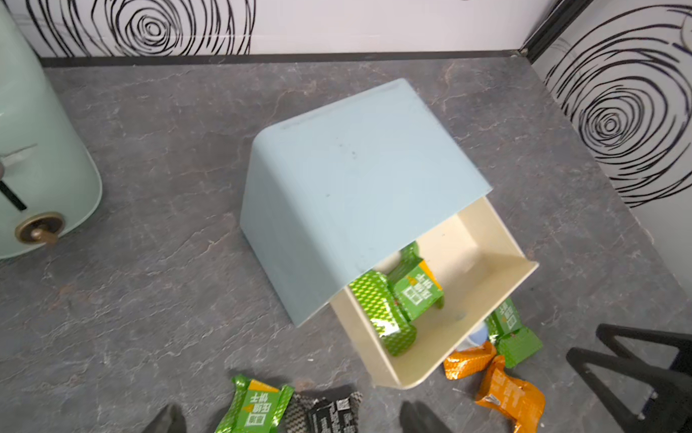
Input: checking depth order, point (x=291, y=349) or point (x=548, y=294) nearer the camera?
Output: point (x=291, y=349)
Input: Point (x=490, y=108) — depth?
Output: 65.7 cm
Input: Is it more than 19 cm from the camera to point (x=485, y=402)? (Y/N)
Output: Y
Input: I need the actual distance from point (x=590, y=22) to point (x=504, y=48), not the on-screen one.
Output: 14.0 cm
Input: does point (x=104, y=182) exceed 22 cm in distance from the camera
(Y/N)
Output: Y
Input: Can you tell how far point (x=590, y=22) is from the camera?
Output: 73.5 cm
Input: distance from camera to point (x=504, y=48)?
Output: 80.4 cm
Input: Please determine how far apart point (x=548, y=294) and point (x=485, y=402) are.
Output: 19.2 cm
